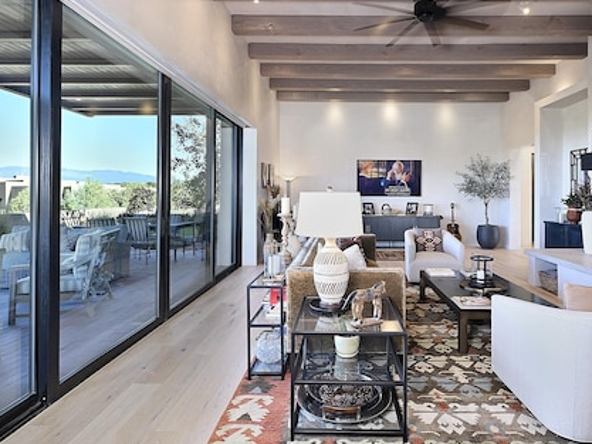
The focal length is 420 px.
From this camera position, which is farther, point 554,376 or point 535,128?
point 535,128

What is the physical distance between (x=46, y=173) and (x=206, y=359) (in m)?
1.74

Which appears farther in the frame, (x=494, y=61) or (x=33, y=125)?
(x=494, y=61)

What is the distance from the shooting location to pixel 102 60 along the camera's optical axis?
331cm

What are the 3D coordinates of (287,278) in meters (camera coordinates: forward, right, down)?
(3.10, -0.05, 0.40)

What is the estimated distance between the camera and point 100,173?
334 cm

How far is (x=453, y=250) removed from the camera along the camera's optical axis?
5.85 meters

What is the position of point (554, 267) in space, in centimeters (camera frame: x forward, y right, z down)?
(569, 365, 64)

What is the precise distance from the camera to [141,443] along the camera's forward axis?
2.33 m

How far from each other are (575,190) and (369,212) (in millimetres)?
4306

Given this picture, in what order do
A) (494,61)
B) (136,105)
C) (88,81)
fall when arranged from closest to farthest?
(88,81) < (136,105) < (494,61)

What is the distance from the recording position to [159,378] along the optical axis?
3.11 meters

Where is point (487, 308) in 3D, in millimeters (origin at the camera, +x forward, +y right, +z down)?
(3264, 1524, 681)

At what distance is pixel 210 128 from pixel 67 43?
2869 millimetres

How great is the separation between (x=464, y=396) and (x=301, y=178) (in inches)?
310

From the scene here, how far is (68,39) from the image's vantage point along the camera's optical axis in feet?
9.45

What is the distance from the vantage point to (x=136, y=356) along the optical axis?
11.5 feet

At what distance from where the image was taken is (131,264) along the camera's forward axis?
3849 millimetres

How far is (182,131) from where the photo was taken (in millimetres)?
4760

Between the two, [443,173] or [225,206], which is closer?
[225,206]

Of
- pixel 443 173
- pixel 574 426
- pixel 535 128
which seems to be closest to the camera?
pixel 574 426

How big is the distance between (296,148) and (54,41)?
761 centimetres

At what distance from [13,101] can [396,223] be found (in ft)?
26.8
